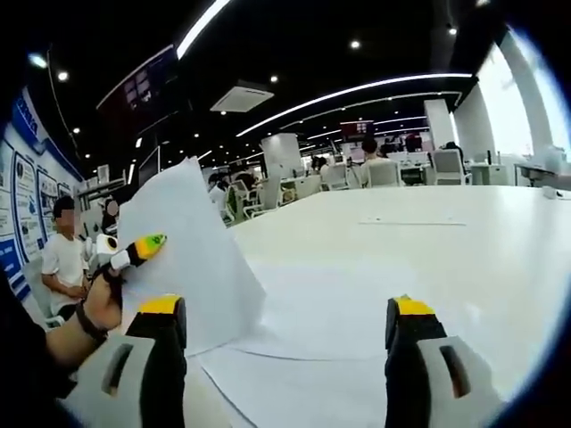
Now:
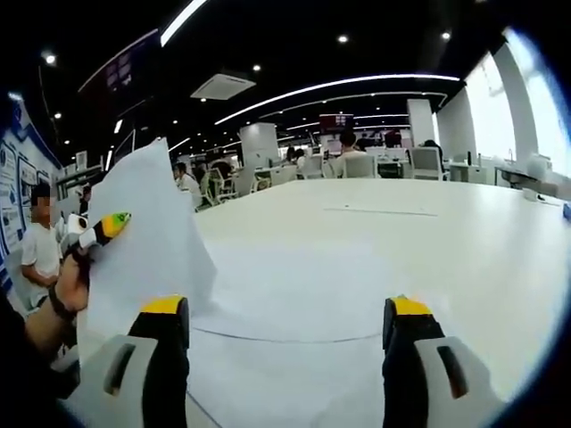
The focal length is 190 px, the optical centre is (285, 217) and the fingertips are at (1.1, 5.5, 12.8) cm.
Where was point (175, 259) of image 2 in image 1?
[218, 281]
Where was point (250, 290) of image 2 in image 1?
[295, 311]
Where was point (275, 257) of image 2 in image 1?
[315, 276]
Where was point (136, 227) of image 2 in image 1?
[172, 249]
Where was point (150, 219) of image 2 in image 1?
[187, 241]
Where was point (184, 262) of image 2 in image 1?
[229, 285]
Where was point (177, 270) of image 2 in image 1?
[222, 292]
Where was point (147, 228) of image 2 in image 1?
[185, 250]
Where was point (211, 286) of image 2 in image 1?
[259, 309]
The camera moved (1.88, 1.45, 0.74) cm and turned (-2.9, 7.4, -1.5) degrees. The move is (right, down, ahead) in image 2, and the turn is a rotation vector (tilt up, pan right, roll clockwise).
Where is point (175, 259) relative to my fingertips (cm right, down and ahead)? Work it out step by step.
Match in image 1: (218, 281)
Lens distortion: too large to triangulate
Estimated depth ≈ 17.8 cm
Right of the camera ≈ -12.0 cm
Down from the camera ≈ 4.5 cm
Offset = (right, down, depth) - fingertips = (-12.0, 4.5, 17.8) - (1.1, 5.5, 12.8) = (-13.1, -1.0, 5.0) cm
Would closing now pinch that exact spot? no
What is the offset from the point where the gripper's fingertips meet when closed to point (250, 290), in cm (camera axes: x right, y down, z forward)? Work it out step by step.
Match in image 1: (295, 311)
Lens distortion: too large to triangulate
Estimated depth ≈ 20.5 cm
Right of the camera ≈ -4.1 cm
Down from the camera ≈ 8.4 cm
Offset = (right, down, depth) - fingertips = (-4.1, 8.4, 20.5) - (1.1, 5.5, 12.8) = (-5.2, 2.9, 7.7) cm
Would closing now pinch that exact spot? no
